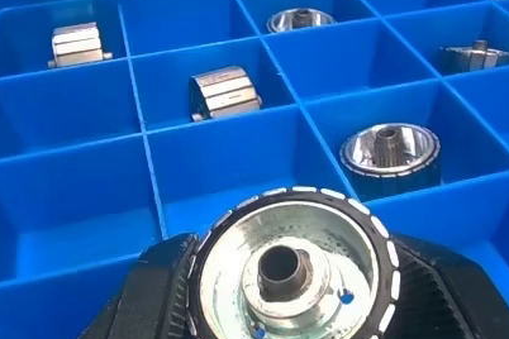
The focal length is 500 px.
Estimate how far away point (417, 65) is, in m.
0.192
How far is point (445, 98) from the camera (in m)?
0.177
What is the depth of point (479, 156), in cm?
16.4
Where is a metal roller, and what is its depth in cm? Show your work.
Pixel: (294, 296)
Edge pixels: (190, 286), (395, 315)
Size in pixels = √((395 − 190)² + (315 − 286)²) = 207 px
Actual size ≈ 3.4 cm
Distance from the camera = focal length × actual size ÷ size in pixels = 500 × 3.4 ÷ 207 = 8.2 cm
